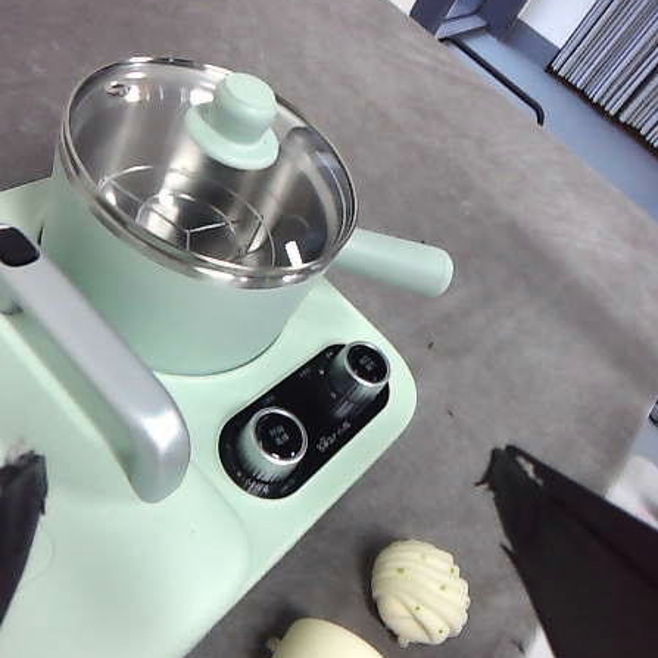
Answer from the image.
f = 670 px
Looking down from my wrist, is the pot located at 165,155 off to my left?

yes

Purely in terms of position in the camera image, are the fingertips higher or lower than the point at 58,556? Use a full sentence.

The fingertips are higher in the camera image.

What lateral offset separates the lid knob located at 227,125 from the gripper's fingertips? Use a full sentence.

Taken left-right from the claw, the lid knob located at 227,125 is located 2.1 centimetres to the left.

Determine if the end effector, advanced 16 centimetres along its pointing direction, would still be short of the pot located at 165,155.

yes

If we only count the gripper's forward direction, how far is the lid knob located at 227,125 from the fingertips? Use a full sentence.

The fingertips would draw level with the lid knob located at 227,125 after a forward move of 22.0 centimetres.

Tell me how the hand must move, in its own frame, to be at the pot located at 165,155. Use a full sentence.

The TCP reaches the pot located at 165,155 after a tool-frame translation of 5.7 centimetres to the left, 2.3 centimetres up and 25.8 centimetres forward.

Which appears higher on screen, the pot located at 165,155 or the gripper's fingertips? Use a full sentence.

The pot located at 165,155 is higher in the picture.

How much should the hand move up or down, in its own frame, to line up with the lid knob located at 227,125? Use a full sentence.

The up/down move of the end effector in its own frame that lines it up with the lid knob located at 227,125 is 4.2 centimetres up.

